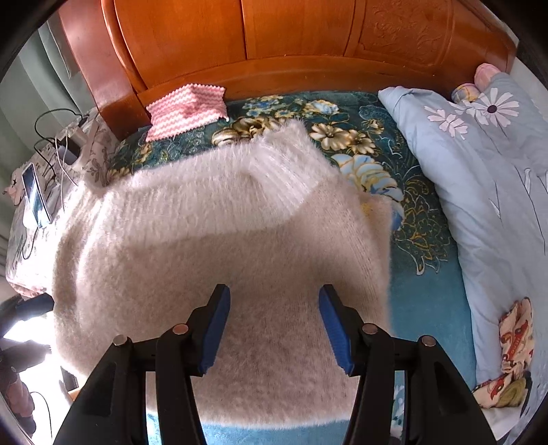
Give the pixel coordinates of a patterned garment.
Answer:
(513, 356)

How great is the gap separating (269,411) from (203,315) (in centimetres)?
7.5

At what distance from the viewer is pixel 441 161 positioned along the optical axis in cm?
31.0

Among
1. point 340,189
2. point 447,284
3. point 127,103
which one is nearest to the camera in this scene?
point 340,189

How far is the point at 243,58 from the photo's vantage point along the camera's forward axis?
0.355 m

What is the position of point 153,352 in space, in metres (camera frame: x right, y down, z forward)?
(-0.046, 0.045, 0.063)

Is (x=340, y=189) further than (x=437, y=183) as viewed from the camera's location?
No

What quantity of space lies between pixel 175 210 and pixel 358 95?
58.3 cm

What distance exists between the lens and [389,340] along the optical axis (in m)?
0.065

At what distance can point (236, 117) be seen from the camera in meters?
0.436

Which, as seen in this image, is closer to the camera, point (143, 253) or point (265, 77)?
point (143, 253)

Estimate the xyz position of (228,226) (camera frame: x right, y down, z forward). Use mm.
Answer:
(-29, -6, 136)

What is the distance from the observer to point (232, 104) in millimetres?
455

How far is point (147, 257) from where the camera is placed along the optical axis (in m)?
0.124

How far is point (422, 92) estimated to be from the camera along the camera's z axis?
1.150ft

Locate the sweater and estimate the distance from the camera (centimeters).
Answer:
(219, 260), 12.8 centimeters

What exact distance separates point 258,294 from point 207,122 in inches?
17.27

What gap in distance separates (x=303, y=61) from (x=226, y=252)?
0.510 metres

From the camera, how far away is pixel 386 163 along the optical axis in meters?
0.378
